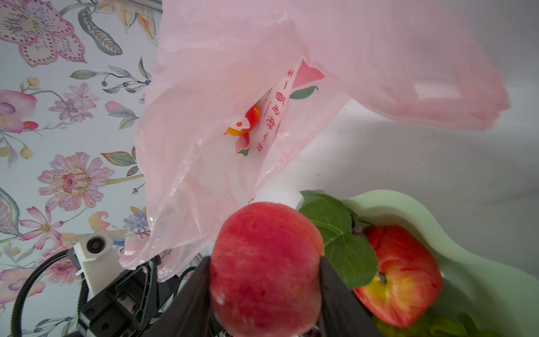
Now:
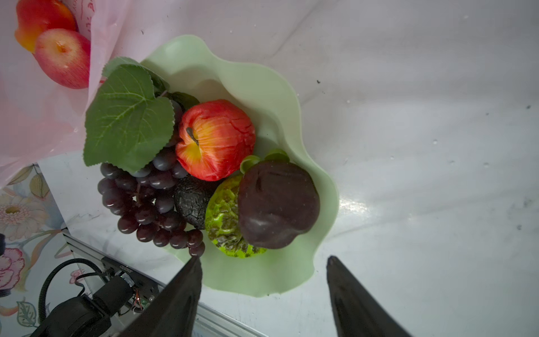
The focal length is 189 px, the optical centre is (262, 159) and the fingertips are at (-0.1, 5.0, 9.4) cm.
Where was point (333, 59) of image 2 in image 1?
out of view
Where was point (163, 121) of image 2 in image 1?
[366, 269]
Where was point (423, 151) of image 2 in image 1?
out of view
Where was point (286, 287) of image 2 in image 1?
out of view
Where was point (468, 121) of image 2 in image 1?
out of view
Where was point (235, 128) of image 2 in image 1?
[433, 285]
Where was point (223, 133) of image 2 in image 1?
[422, 293]
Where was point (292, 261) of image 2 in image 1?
out of view
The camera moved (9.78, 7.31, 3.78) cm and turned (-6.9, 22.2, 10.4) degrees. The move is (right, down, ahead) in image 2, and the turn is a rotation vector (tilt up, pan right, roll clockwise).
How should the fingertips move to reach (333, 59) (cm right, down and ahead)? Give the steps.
Same point in image 1: out of view, so can't triangulate
Depth by eye ≈ 15.1 cm
Right of the camera ≈ 5.7 cm
Down from the camera ≈ -7.5 cm
From the fingertips = (right, down, depth) - fingertips = (5.7, -7.5, 15.1) - (-0.1, 5.0, 9.4) = (5.8, -12.5, 5.7) cm
Between the fingers? no
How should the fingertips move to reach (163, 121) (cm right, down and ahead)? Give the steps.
Same point in image 1: (366, 269)
Lens distortion: small
Without the rotation = (366, 269) rotated by (6.9, -22.2, -10.4) degrees = (294, 218)
Shift in x = 294 - 163 = 131 px
Pixels from centre = 294 - 262 = 32 px
Depth = (focal length * move right - pixels from centre * move ahead) / shift = (189 * 9.78 - 32 * 3.78) / 131 = (1848.42 - 120.96) / 131 = 1727.46 / 131 = 13.2 cm
Right of the camera ≈ -6.9 cm
Down from the camera ≈ -2.5 cm
From the fingertips = (right, down, depth) - fingertips = (-6.9, -2.5, 13.2) - (-0.1, 5.0, 9.4) = (-6.8, -7.5, 3.8) cm
Between the fingers? no
